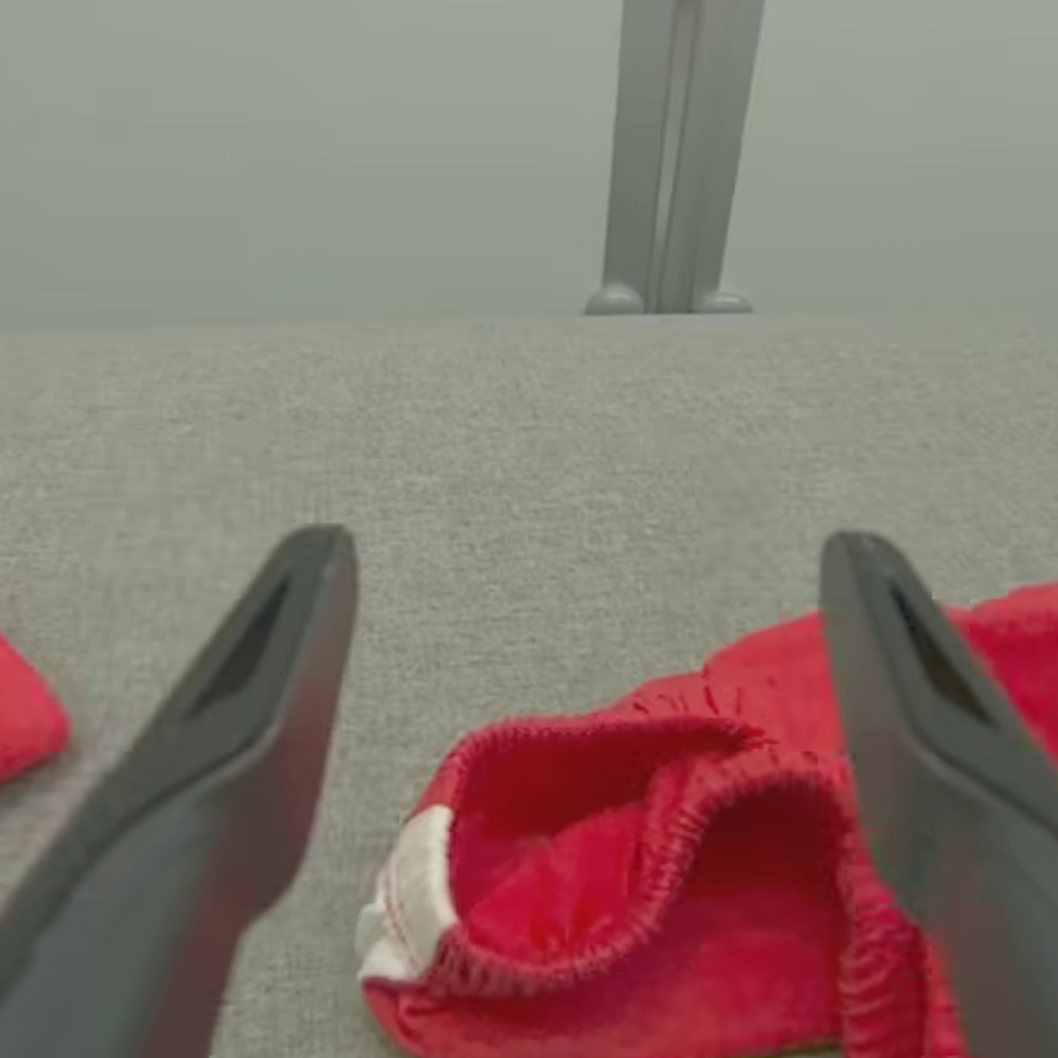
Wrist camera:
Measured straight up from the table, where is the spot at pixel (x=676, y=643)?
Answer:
about 0.0 cm
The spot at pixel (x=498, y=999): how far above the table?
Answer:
about 1.7 cm
